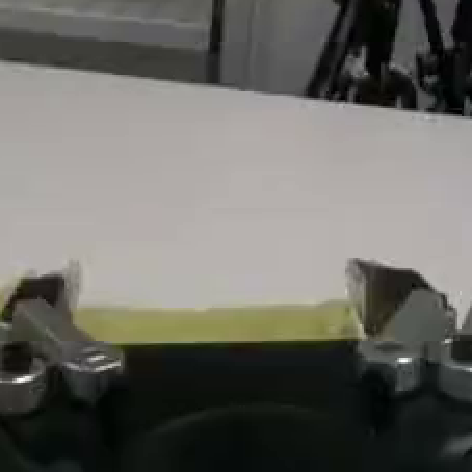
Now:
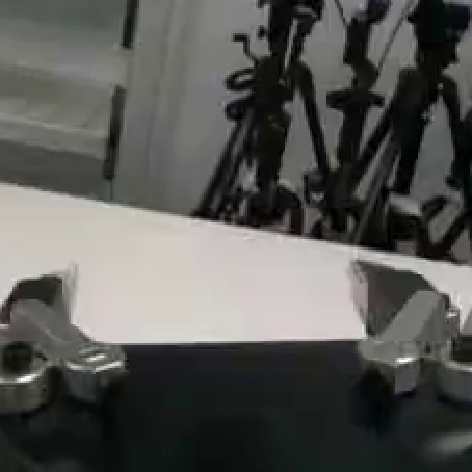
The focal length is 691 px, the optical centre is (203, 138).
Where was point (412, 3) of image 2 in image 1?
out of view
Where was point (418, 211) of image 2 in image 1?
out of view
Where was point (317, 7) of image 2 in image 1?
out of view
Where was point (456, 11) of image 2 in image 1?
out of view
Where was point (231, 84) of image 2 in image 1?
out of view
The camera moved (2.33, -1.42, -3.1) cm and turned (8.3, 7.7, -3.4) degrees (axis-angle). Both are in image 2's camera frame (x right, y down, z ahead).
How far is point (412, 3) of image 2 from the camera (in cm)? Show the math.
In image 1: out of view, so can't triangulate
Estimated depth ≈ 125.7 cm
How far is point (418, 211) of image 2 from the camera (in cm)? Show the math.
In image 1: out of view, so can't triangulate
Estimated depth ≈ 131.6 cm
